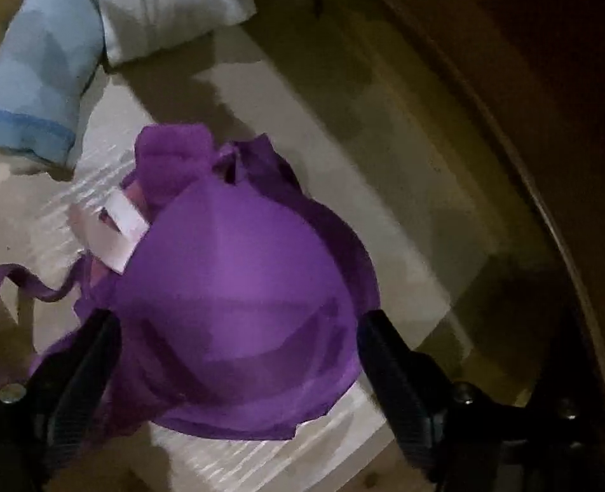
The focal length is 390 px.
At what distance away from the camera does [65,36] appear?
16.0 centimetres

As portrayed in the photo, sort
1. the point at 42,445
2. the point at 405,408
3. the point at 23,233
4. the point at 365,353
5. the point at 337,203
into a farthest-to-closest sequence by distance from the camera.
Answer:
1. the point at 337,203
2. the point at 23,233
3. the point at 365,353
4. the point at 405,408
5. the point at 42,445

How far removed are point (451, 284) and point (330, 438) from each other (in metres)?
0.136

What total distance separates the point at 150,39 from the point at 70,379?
0.203 metres

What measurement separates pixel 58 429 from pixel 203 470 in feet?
0.550

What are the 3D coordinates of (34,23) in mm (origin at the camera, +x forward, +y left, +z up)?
(152, 144, 122)

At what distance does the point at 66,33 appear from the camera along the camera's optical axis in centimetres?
16.0

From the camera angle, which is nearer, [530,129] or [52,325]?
[530,129]

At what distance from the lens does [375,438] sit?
233 millimetres

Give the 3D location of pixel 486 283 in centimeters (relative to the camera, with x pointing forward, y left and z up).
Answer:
(28.2, -14.5, -3.2)

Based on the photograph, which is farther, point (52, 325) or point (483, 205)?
point (483, 205)

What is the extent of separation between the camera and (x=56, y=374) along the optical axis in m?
0.074

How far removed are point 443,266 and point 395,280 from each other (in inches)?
1.74

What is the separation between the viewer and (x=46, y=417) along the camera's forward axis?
63 mm

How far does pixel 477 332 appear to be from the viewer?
0.847 feet

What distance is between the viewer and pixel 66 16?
15.8 centimetres

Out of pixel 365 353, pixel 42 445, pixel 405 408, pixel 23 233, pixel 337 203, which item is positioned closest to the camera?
pixel 42 445

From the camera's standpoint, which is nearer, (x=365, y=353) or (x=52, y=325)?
(x=365, y=353)

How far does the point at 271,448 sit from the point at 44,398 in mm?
179

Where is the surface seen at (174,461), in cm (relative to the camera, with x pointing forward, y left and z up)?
(19.7, 6.9, -12.9)

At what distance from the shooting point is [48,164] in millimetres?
192

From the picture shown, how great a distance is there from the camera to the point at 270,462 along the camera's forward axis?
21.6cm

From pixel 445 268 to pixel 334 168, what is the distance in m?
0.110
